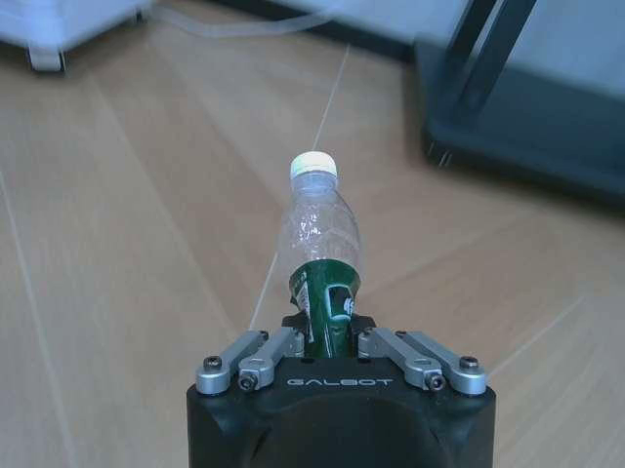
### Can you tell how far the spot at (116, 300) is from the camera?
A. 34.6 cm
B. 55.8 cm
A. 34.6 cm

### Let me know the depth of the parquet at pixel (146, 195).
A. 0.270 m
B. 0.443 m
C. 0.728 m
B. 0.443 m

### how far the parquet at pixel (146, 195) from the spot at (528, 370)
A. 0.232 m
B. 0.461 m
B. 0.461 m

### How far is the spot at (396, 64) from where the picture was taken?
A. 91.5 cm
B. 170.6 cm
A. 91.5 cm

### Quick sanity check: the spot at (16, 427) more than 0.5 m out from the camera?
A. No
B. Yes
A. No

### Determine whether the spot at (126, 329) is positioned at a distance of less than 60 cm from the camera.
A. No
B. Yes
B. Yes

